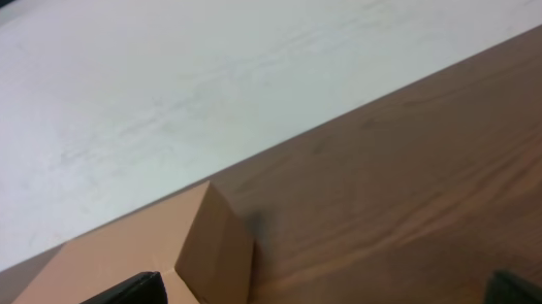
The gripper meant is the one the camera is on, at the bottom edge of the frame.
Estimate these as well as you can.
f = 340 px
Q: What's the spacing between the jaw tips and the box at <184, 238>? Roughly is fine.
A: around 9 inches
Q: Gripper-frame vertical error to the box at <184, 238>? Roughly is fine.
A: 4 inches down
